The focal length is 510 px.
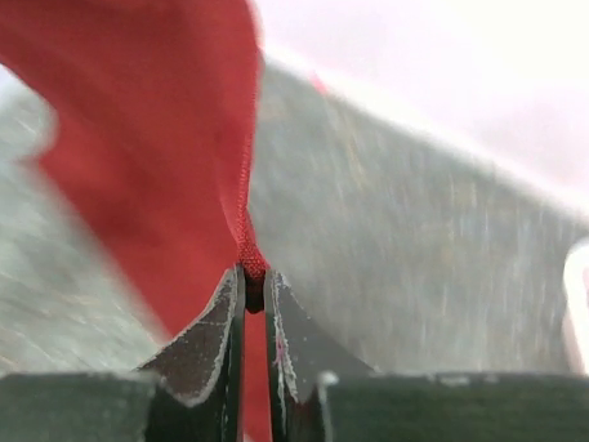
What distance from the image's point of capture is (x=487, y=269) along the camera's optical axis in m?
0.577

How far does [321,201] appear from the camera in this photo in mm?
622

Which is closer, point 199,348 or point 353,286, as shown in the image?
point 199,348

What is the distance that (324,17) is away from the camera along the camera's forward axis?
0.640 metres

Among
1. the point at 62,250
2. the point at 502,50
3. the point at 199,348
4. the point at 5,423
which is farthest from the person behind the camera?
the point at 62,250

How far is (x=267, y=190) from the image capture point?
0.629m

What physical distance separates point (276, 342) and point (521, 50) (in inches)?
20.50

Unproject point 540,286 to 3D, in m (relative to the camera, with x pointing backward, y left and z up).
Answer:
(-0.567, -0.269, -0.072)

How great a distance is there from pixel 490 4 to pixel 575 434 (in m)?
0.547

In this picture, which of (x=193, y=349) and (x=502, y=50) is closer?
(x=193, y=349)

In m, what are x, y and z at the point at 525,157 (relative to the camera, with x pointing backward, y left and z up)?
(-0.617, -0.275, 0.076)

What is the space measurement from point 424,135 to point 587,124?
190 mm

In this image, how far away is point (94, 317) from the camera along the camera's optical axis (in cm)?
54.7

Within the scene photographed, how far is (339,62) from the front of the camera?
682 mm

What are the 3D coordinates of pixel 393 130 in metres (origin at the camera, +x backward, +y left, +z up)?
(-0.676, -0.131, 0.120)

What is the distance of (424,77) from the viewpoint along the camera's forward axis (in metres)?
0.616

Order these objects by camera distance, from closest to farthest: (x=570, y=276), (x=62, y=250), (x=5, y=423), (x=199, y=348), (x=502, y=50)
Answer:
(x=5, y=423) → (x=199, y=348) → (x=570, y=276) → (x=502, y=50) → (x=62, y=250)

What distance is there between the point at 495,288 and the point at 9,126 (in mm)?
667

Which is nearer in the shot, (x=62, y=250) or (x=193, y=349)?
(x=193, y=349)

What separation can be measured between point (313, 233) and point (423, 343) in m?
0.171

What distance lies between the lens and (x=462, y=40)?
54.9 cm

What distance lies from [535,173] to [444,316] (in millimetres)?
219

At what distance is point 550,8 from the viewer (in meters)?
0.470
